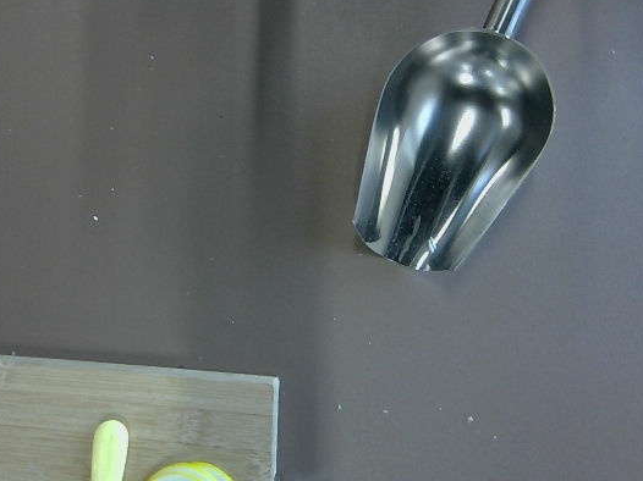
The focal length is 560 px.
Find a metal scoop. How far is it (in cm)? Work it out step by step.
Position in the image: (466, 109)
Edge pixels: (429, 40), (551, 126)
Size in pixels = √((551 − 429)² + (126 − 40)²) = 149 px
Actual size ≈ 8.5 cm
Distance = focal length × actual size ÷ size in pixels = 560 × 8.5 ÷ 149 = 31.9 cm
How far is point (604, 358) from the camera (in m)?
0.346
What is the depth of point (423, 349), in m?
0.360
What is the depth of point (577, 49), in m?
0.361
